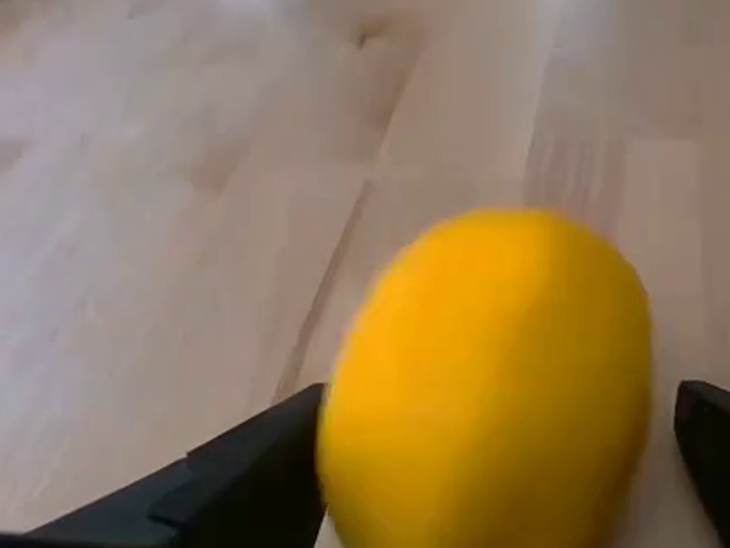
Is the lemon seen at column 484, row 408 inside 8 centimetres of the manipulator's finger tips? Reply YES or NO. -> YES
